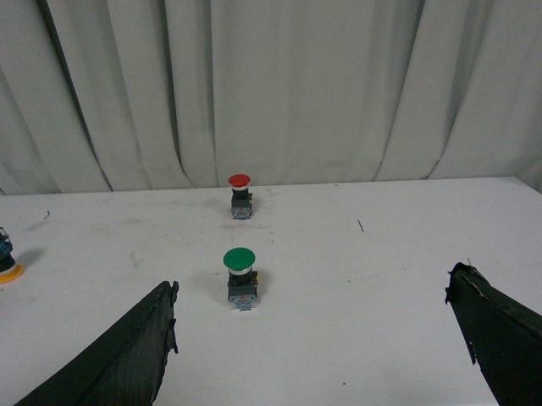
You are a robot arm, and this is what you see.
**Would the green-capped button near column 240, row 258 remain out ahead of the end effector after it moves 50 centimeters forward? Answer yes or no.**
no

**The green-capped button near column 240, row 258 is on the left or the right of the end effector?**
left

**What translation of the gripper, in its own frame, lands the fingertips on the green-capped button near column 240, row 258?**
left 4.6 centimeters, down 18.1 centimeters, forward 23.8 centimeters

